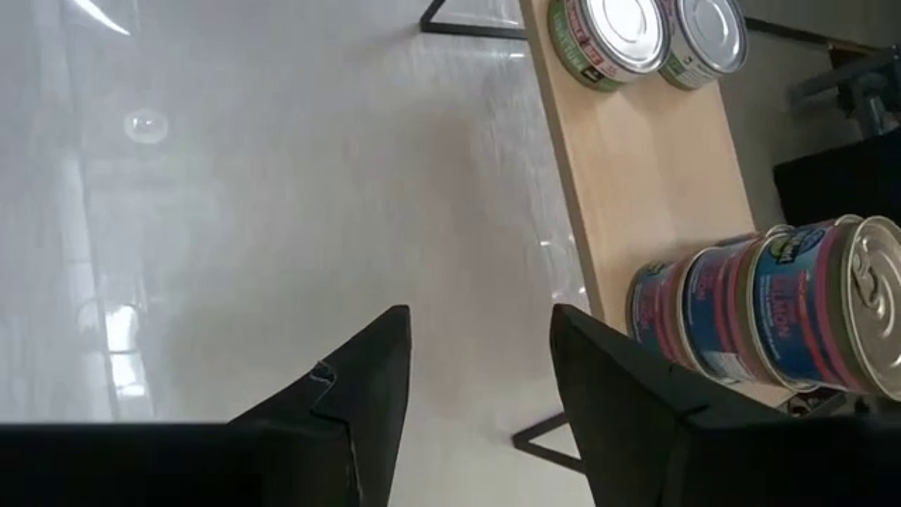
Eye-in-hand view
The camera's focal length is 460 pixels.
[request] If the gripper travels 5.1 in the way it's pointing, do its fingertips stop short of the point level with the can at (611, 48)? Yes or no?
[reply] Yes
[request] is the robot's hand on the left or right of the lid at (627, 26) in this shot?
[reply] Left
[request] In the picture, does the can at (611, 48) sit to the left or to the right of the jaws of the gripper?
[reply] Right
